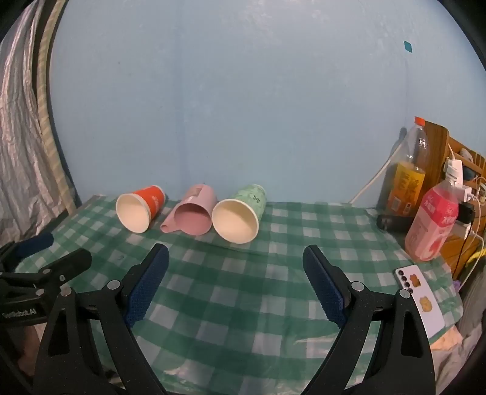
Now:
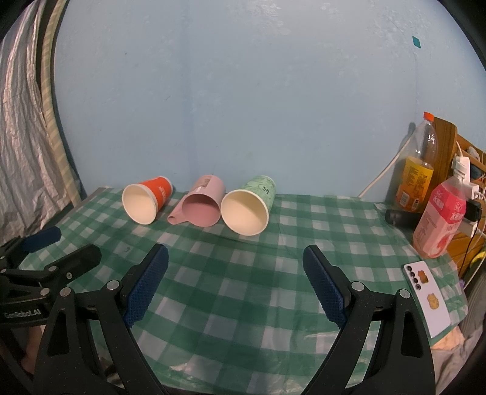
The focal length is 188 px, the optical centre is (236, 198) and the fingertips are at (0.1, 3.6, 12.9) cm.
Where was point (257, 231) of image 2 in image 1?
[248, 239]
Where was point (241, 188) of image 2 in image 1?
[232, 197]
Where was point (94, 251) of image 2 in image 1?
[86, 255]
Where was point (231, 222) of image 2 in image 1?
[222, 230]
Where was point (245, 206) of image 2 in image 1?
[236, 215]
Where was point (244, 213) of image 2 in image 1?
[234, 221]
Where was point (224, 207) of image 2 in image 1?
[215, 216]
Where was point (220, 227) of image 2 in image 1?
[212, 235]
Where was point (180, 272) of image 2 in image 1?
[172, 280]
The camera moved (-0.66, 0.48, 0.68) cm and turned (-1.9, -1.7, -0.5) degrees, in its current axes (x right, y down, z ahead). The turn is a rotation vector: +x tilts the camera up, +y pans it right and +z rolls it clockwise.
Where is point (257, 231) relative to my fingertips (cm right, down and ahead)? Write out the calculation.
In image 1: (248, 239)
Lens distortion: small
With the camera's turn undone = (248, 239) rotated by (1.9, 1.7, 0.5) degrees = (253, 233)
Disparity in x = 253 − 257 = -4 px, too small to triangulate
Estimated depth ≈ 32.1 cm
Right of the camera ≈ 3.7 cm
Down from the camera ≈ 5.8 cm
From the fingertips = (right, down, depth) − fingertips = (3.7, 5.8, 32.1) − (0.1, 3.6, 12.9) = (3.6, 2.2, 19.2) cm
Is that point where the fingertips would close? no
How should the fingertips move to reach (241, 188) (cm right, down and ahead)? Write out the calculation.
In image 1: (232, 197)
Lens distortion: small
With the camera's turn undone = (232, 197) rotated by (1.9, 1.7, 0.5) degrees = (238, 191)
Disparity in x = 238 − 241 = -3 px, too small to triangulate
Estimated depth ≈ 31.4 cm
Right of the camera ≈ 1.0 cm
Down from the camera ≈ -1.6 cm
From the fingertips = (right, down, depth) − fingertips = (1.0, -1.6, 31.4) − (0.1, 3.6, 12.9) = (0.9, -5.2, 18.5) cm
Is that point where the fingertips would close? no
